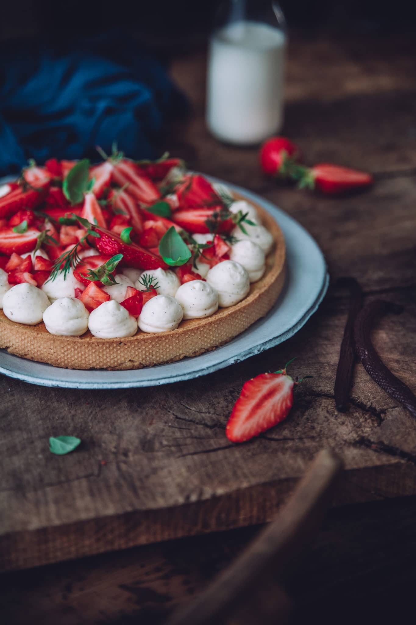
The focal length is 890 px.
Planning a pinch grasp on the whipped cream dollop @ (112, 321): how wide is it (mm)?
About 27 millimetres across.
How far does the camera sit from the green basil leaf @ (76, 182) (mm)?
566 millimetres or so.
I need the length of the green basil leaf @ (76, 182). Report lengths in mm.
Looks like 30 millimetres.
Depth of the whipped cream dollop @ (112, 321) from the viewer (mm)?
It's roughly 484 millimetres from the lens.
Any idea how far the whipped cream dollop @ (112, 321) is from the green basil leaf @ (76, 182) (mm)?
Somewhere around 125 millimetres.
